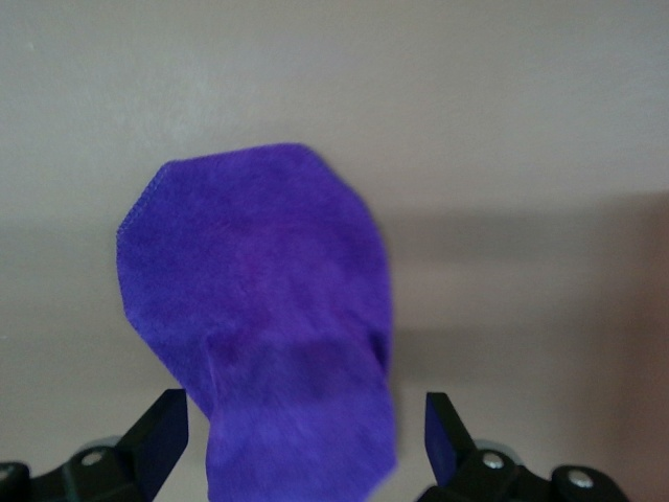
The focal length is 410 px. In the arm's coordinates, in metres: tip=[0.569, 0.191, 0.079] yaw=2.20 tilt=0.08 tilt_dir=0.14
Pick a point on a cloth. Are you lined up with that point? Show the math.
Cloth: pixel (252, 266)
Where the gripper would land: (322, 328)
Error right in the image ~ -0.041 m
Error up in the image ~ 0.037 m
Image right, in the arm's axes = (cos(yaw), sin(yaw)) = (cos(2.20), sin(2.20)) = (-0.589, 0.808)
Image up, in the arm's axes = (-sin(yaw), cos(yaw)) = (-0.808, -0.589)
Move = error right * image right + error up * image up = -0.041 * (-0.589, 0.808) + 0.037 * (-0.808, -0.589) = (-0.006, -0.055) m
Goal = tip + move = (0.569, 0.191) + (-0.006, -0.055) = (0.563, 0.136) m
Length of the move = sqrt((-0.006)**2 + (-0.055)**2) = 0.055 m
Lined up (within 0.02 m)? 0.055 >= 0.02, so no
